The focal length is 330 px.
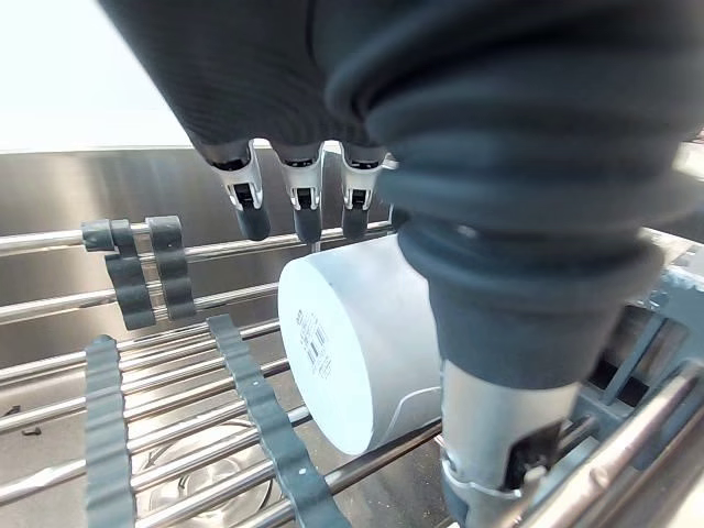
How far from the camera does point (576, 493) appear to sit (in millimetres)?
99

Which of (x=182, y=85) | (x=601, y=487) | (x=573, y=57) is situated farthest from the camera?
(x=601, y=487)

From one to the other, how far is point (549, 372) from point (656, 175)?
1.41 inches

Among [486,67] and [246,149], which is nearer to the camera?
[486,67]

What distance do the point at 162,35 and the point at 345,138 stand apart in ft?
0.146

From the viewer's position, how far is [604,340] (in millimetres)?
66

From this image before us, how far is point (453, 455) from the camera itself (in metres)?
0.073

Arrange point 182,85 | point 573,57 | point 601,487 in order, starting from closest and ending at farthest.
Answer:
point 573,57, point 182,85, point 601,487

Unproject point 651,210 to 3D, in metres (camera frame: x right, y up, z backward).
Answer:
(0.046, 0.010, -0.053)

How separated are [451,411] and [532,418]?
1.6cm

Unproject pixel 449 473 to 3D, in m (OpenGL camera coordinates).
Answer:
(0.020, -0.046, -0.076)

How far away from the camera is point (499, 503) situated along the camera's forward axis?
78mm

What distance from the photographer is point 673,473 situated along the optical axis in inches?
5.07

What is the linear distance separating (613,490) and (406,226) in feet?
0.447

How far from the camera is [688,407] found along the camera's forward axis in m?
0.138

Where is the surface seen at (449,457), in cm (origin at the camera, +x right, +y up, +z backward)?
(2.0, -4.1, -7.5)

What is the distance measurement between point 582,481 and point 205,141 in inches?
5.75

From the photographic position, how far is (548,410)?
0.219ft

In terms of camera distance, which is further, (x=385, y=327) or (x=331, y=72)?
(x=385, y=327)

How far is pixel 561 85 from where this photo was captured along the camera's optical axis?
1.66 inches

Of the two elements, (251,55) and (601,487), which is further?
(601,487)

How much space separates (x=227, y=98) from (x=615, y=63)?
6.4 cm

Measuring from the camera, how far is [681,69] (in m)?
0.044
